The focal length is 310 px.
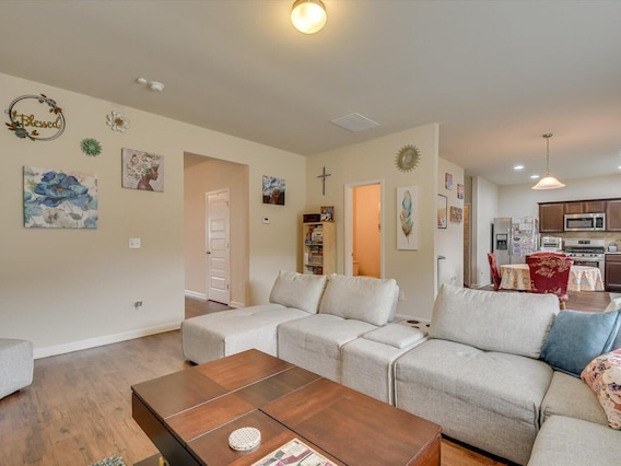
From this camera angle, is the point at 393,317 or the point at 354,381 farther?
the point at 393,317

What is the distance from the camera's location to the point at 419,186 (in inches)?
172

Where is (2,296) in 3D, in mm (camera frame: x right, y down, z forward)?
(-2938, 613, 3101)

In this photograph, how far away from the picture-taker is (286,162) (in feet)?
18.6

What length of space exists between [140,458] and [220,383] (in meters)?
0.64

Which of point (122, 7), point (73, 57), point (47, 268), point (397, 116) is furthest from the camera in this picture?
point (397, 116)

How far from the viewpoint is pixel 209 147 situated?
4.60 meters

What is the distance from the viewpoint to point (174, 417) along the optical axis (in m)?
1.35

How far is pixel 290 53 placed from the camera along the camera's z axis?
2638 millimetres

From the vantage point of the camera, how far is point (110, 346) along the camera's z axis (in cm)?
359

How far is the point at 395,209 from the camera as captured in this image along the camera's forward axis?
465 cm

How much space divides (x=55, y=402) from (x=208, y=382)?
5.24 ft

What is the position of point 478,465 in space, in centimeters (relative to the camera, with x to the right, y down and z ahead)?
(90, 124, 162)

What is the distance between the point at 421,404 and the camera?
1.84 m

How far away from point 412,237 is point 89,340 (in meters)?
4.19

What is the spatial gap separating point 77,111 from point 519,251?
9.16 m

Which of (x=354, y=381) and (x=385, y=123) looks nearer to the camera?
(x=354, y=381)

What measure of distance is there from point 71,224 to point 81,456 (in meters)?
2.50

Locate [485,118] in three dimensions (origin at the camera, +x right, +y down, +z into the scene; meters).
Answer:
(2.28, -1.48, 3.94)

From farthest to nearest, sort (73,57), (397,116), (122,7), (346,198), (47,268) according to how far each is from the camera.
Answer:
(346,198)
(397,116)
(47,268)
(73,57)
(122,7)

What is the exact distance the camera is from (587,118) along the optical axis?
152 inches

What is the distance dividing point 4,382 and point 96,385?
57 cm
